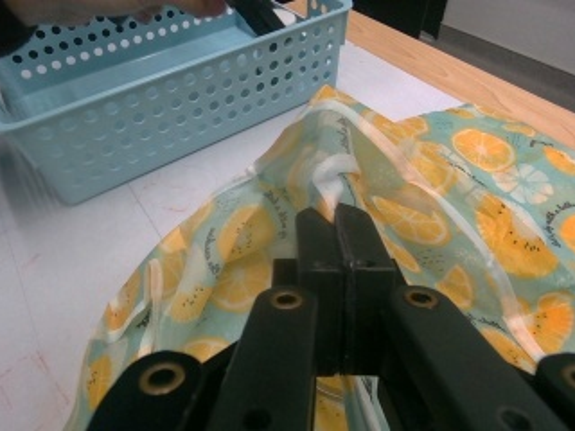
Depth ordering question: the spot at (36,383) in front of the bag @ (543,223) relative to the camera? Yep.
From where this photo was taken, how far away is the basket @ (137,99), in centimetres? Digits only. 27.6
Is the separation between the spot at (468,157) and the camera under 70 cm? Yep.
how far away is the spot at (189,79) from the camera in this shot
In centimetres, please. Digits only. 29.0
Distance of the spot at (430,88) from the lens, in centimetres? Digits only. 39.8
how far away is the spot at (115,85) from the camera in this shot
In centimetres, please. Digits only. 42.1
